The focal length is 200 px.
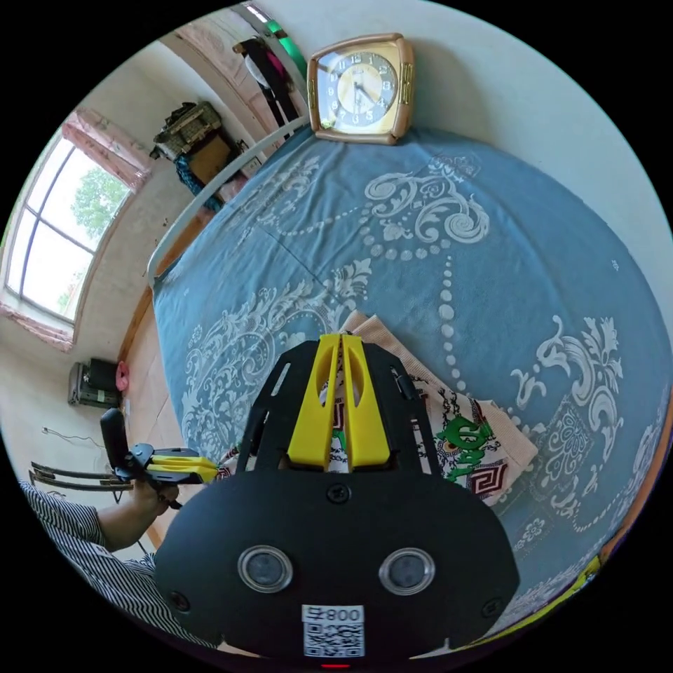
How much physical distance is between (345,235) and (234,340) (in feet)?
1.027

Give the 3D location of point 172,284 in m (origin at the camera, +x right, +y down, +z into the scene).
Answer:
(-0.660, -0.228, 0.593)

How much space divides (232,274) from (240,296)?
3.72 inches

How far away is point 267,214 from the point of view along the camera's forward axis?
475 mm

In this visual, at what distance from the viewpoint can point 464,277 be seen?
25.6cm

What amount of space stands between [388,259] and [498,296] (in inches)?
7.36

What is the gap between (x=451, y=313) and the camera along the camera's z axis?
25.3 centimetres

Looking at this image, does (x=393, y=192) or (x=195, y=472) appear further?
(x=393, y=192)

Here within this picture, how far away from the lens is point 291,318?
345mm

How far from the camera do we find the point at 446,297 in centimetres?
26.1

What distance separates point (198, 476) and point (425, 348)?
452 millimetres

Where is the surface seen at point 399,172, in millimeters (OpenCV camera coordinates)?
(143, -403, 354)

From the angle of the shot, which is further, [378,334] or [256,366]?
[256,366]

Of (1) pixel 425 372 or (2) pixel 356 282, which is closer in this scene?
(1) pixel 425 372

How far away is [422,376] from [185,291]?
2.370ft

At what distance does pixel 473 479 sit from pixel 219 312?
57.6 cm

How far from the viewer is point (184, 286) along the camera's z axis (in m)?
0.547

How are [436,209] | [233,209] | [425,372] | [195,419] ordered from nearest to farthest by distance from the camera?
[425,372] < [436,209] < [195,419] < [233,209]

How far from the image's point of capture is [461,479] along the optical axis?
17.5cm

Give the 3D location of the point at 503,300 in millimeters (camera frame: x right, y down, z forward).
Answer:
(242, -61, 226)

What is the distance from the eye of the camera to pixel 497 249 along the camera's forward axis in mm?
242

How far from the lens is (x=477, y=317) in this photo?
23.7 centimetres

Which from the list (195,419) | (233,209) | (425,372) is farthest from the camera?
(233,209)
